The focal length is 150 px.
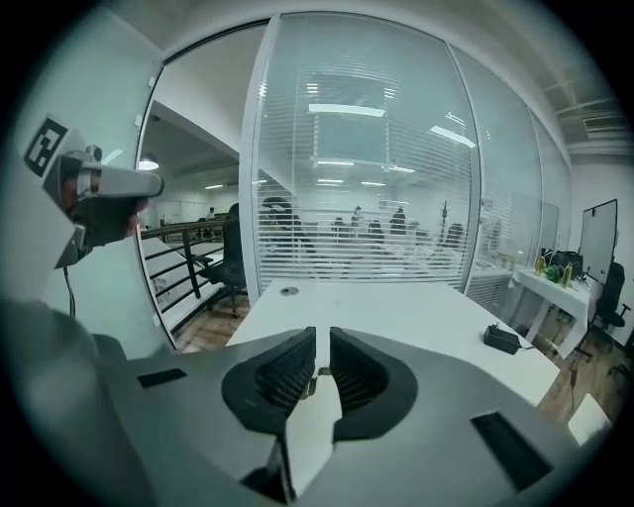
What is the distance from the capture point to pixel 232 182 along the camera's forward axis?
14.269 ft

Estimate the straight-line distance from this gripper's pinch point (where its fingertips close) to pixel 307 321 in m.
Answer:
0.30

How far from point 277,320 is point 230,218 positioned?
1.21 meters

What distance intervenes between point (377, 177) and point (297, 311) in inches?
22.26

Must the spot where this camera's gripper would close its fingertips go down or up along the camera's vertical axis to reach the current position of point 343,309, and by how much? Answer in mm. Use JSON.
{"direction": "down", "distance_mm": 112}

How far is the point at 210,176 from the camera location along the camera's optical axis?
431.7 cm

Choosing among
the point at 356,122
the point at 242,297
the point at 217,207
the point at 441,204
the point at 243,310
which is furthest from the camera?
the point at 217,207

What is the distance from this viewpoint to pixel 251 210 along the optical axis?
55.5cm

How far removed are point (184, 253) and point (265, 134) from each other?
1629 millimetres

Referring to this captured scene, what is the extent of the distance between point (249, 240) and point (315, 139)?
0.48 m

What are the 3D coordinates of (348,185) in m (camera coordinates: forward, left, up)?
(0.545, -0.113, 0.268)

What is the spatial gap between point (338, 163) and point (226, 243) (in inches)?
47.98

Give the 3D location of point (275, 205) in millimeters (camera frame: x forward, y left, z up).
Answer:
(572, 172, 198)

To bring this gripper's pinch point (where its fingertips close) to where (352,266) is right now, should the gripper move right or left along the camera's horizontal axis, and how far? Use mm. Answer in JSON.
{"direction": "right", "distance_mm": 146}

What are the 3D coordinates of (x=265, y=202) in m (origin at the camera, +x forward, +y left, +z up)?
(0.569, 0.214, 0.212)

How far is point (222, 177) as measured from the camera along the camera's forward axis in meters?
4.34

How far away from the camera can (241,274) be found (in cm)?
142.0

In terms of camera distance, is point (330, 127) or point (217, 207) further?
point (217, 207)

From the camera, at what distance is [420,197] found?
0.54m

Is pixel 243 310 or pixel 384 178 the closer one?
pixel 384 178

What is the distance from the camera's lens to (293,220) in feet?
1.91

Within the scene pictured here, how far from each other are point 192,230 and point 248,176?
4.903 feet

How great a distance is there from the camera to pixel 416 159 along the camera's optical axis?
1.637ft

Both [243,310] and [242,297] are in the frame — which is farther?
[242,297]

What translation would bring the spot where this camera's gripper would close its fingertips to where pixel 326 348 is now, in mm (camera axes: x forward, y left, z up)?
(189, -23, -150)

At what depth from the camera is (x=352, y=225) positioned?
580 mm

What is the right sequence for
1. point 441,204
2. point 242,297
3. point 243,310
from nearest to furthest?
point 441,204, point 243,310, point 242,297
